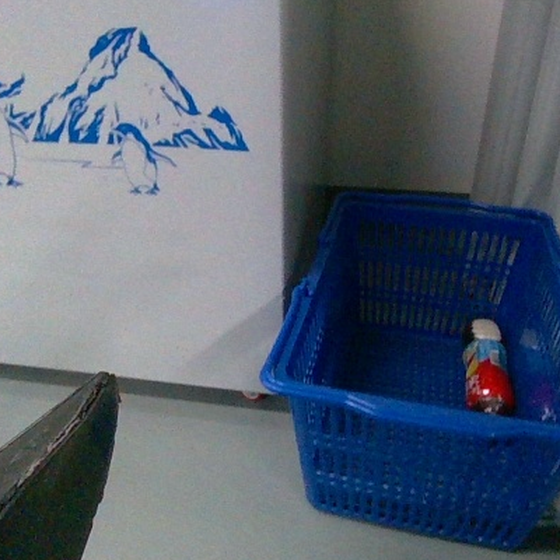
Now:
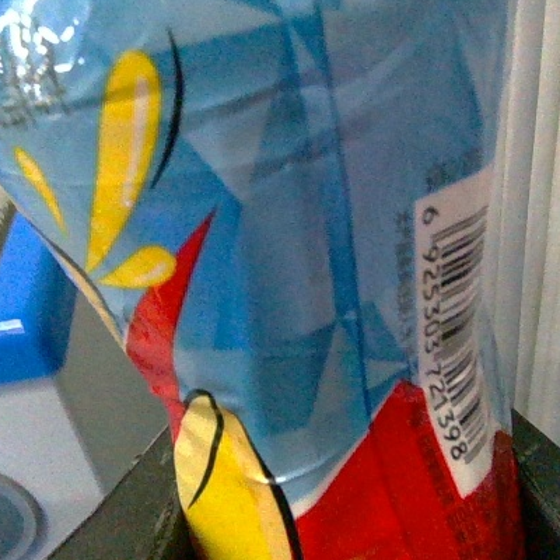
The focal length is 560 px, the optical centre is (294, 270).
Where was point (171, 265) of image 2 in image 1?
out of view
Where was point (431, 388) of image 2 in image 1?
out of view
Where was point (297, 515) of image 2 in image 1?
out of view
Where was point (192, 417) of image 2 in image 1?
moved
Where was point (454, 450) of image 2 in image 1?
moved
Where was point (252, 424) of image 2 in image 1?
out of view
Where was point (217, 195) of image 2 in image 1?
out of view
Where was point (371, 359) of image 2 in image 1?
out of view
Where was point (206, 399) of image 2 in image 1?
moved
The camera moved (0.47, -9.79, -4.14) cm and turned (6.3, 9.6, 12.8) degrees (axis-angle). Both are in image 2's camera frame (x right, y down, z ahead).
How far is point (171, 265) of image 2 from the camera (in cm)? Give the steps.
In image 1: out of view, so can't triangulate
Depth ≈ 6.2 cm
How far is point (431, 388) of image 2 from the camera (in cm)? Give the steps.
In image 1: out of view, so can't triangulate
Depth ≈ 6.4 cm
